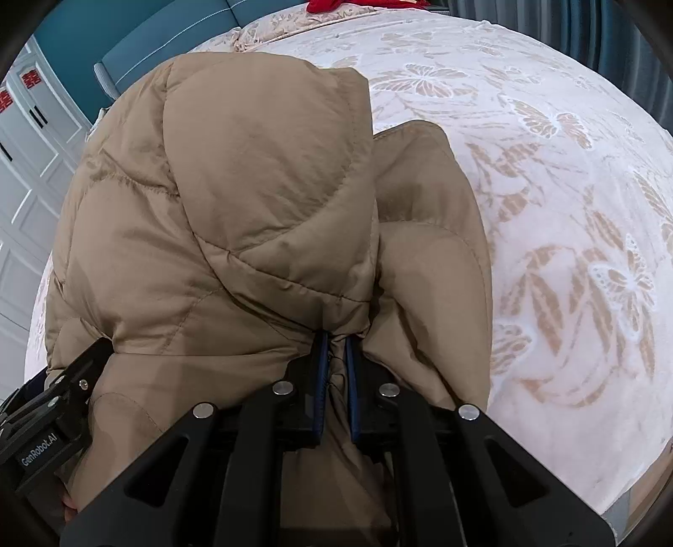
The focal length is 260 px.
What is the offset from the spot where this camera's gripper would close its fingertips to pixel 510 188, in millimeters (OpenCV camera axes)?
(110, -91, 3)

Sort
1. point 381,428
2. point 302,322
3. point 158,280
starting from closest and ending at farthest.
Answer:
point 381,428 → point 158,280 → point 302,322

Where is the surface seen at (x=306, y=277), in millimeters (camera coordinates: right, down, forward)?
(-11, 2, 94)

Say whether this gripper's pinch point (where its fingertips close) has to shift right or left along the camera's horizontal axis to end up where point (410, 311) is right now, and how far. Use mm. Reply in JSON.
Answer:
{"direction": "right", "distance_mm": 26}

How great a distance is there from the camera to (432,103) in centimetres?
20.2

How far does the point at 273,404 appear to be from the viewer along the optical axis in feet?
0.221

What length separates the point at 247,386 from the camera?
3.59 inches

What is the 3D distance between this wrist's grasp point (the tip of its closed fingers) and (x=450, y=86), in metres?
0.293

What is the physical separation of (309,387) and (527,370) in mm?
92

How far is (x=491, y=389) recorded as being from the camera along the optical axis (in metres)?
0.086

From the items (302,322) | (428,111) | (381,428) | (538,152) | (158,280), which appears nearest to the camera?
(381,428)

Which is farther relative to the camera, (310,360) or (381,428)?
(310,360)

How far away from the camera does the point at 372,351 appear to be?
3.88 inches

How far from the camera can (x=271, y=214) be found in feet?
0.279

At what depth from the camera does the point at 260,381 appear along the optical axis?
9.5 centimetres

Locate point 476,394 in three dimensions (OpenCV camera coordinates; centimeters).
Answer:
(5.1, 4.4, 7.6)

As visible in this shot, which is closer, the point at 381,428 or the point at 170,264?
the point at 381,428

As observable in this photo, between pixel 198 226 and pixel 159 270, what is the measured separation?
0.024 metres

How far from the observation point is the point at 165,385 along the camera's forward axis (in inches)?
3.21

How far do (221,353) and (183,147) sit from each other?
83 mm

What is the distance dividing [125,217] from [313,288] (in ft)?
0.278

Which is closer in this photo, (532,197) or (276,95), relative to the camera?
(276,95)

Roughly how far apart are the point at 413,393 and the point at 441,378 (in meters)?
0.018

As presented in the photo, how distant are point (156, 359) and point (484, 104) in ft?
1.037

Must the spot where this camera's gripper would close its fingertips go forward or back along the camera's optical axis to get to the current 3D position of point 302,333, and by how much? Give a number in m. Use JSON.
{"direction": "back", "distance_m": 0.019}

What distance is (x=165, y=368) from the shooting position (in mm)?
84

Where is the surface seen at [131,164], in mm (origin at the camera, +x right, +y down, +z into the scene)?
(-87, -46, 77)
